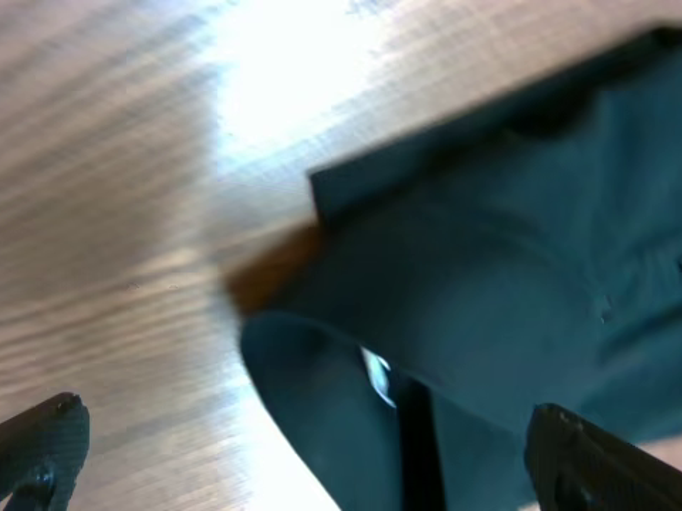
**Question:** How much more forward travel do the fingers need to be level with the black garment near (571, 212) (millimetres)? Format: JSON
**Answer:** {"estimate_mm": 137}

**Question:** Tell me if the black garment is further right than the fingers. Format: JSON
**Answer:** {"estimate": true}

